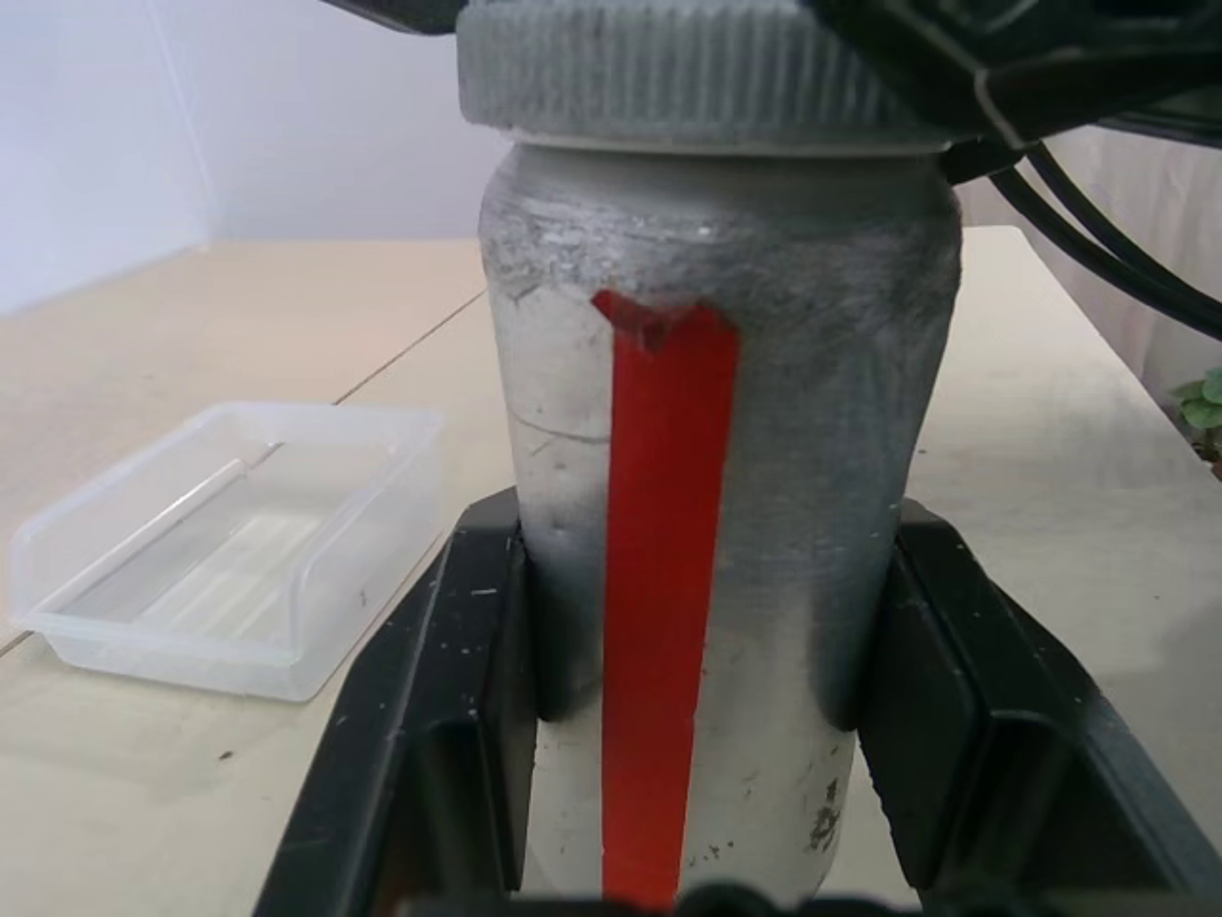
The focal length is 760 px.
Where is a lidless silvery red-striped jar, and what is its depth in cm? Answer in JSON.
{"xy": [787, 234], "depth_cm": 5.5}
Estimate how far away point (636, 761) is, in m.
0.08
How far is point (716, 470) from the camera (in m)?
0.06
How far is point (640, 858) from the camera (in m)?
0.09
